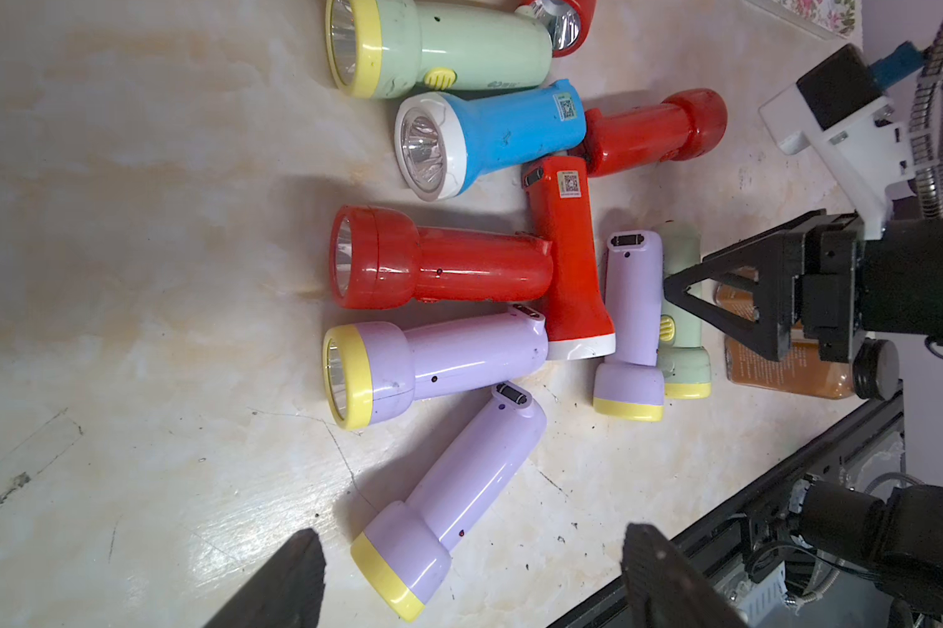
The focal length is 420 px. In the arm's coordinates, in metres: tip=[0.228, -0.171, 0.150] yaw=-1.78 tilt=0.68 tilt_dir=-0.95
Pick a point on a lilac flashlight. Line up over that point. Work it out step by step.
Lilac flashlight: pixel (628, 380)
Going straight down, the gripper lands at: (340, 427)
Error right in the image ≈ 0.176 m
Error up in the image ≈ 0.016 m
Image right, in the arm's axes = (cos(yaw), sin(yaw)) = (cos(-1.78), sin(-1.78)) = (-0.208, -0.978)
Image up, in the arm's axes = (-sin(yaw), cos(yaw)) = (0.978, -0.208)
Move = error right × image right + error up × image up = 0.176 × (-0.208, -0.978) + 0.016 × (0.978, -0.208) = (-0.021, -0.175) m
New position = tip + move = (0.228, -0.171) + (-0.021, -0.175) = (0.207, -0.346) m
Distance to move = √((-0.021)² + (-0.175)²) = 0.176 m
Already lined up (within 0.02 m)? 0.176 ≥ 0.02, so no
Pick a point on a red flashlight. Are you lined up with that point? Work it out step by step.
Red flashlight: pixel (396, 261)
Going straight down, the gripper lands at: (340, 427)
Error right in the image ≈ 0.014 m
Error up in the image ≈ 0.077 m
Image right, in the arm's axes = (cos(yaw), sin(yaw)) = (cos(-1.78), sin(-1.78)) = (-0.208, -0.978)
Image up, in the arm's axes = (-sin(yaw), cos(yaw)) = (0.978, -0.208)
Move = error right × image right + error up × image up = 0.014 × (-0.208, -0.978) + 0.077 × (0.978, -0.208) = (0.072, -0.030) m
New position = tip + move = (0.228, -0.171) + (0.072, -0.030) = (0.300, -0.201) m
Distance to move = √(0.072² + (-0.030)²) = 0.078 m
Lined up (within 0.02 m)? 0.078 ≥ 0.02, so no
